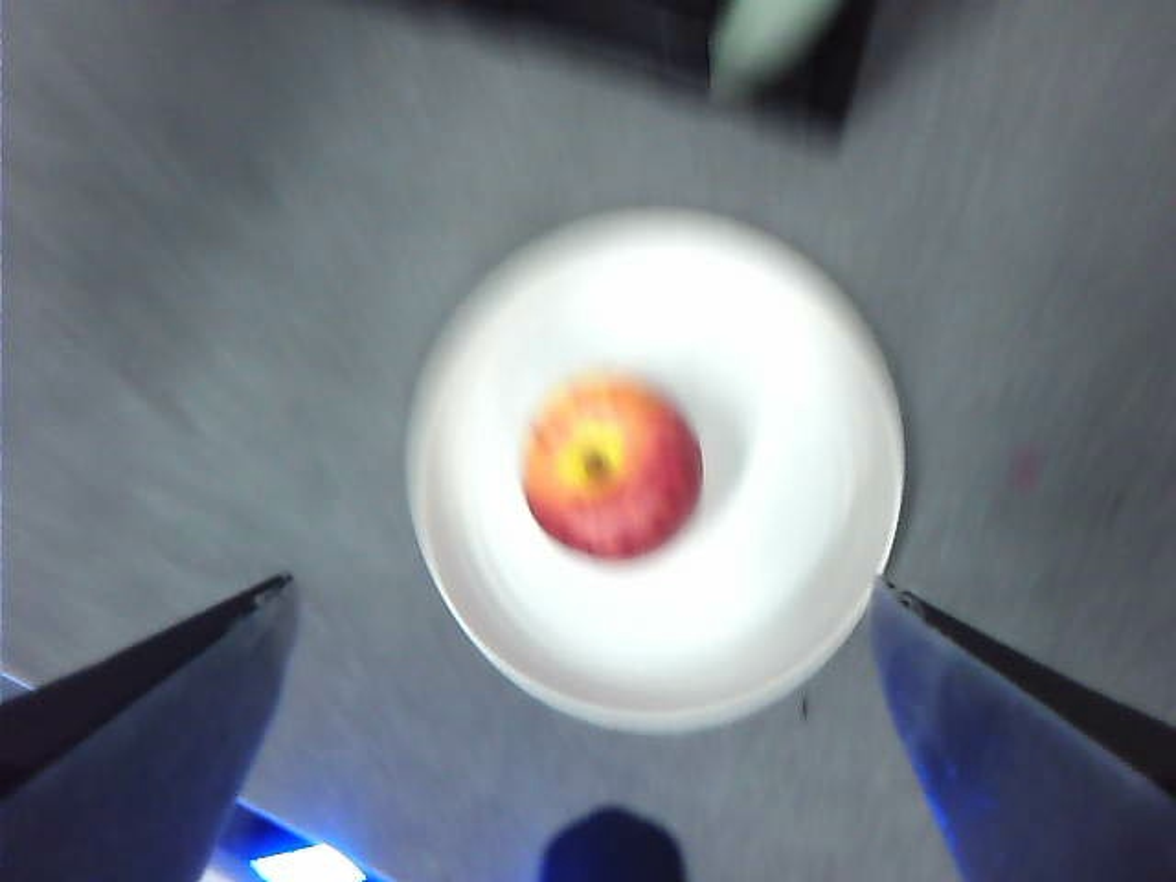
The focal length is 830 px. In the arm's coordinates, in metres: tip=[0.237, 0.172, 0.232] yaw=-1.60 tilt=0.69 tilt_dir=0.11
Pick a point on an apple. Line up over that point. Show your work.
Apple: pixel (610, 462)
Where the gripper would land: (656, 663)
Gap right in the picture: about -0.014 m
Gap up in the picture: about 0.070 m
Picture right, in the arm's axes = (cos(yaw), sin(yaw)) = (cos(-1.60), sin(-1.60)) = (-0.029, -1.000)
Picture up, in the arm's axes = (-sin(yaw), cos(yaw)) = (1.000, -0.029)
Move = gap right * picture right + gap up * picture up = -0.014 * (-0.029, -1.000) + 0.070 * (1.000, -0.029) = (0.070, 0.012) m
Goal = tip + move = (0.237, 0.172) + (0.070, 0.012) = (0.307, 0.184) m
Length of the move = sqrt(0.070^2 + 0.012^2) = 0.071 m
Lined up before the move (within 0.02 m)? 0.071 >= 0.02, so no
